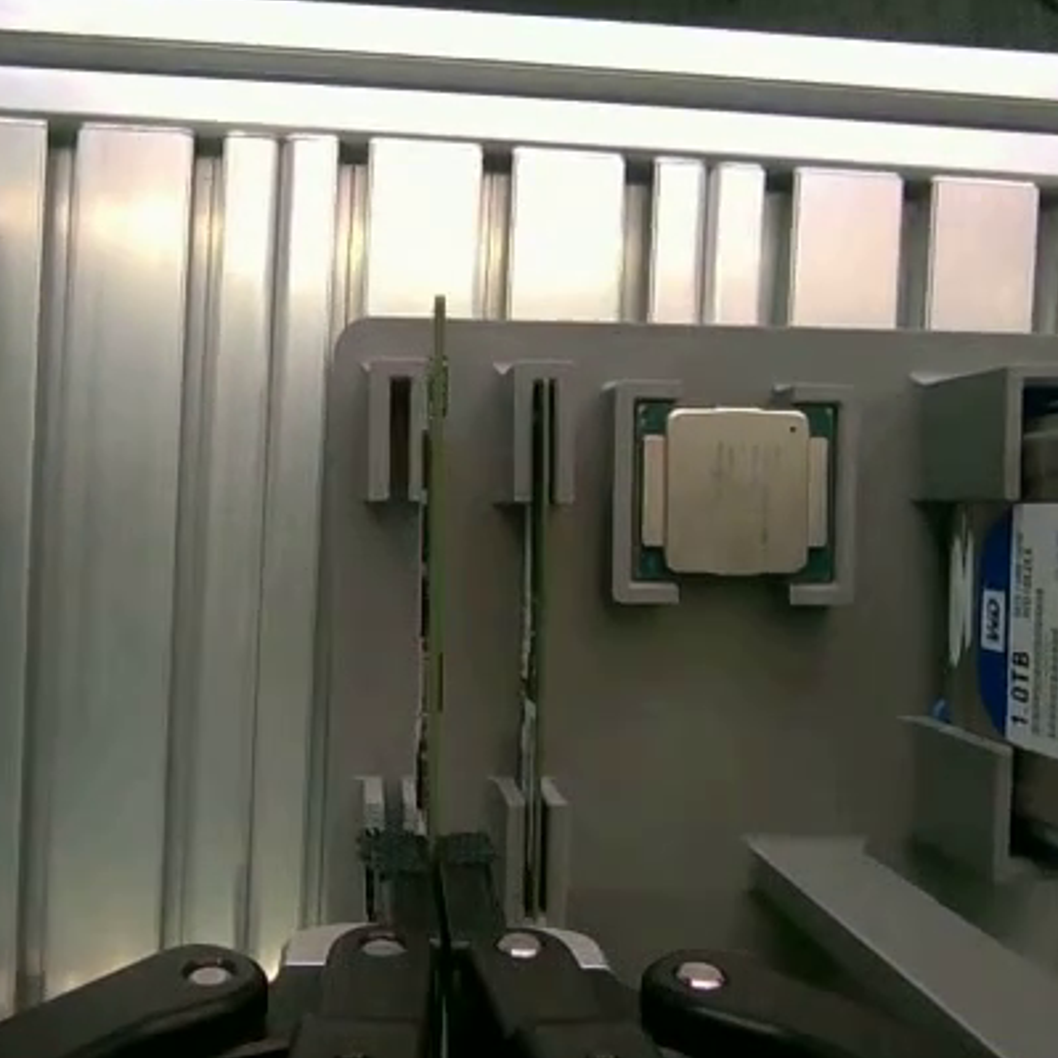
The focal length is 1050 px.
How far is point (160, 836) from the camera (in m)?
0.288
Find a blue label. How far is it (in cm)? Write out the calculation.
Position in the image: (998, 550)
Edges: (994, 526), (994, 725)
Apparent size = 725 − 526 = 199 px
Real size ≈ 5.0 cm
Distance from the camera = focal length × real size ÷ apparent size = 1050 × 5.0 ÷ 199 = 26.4 cm
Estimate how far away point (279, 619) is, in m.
0.289
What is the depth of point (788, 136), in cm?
29.2
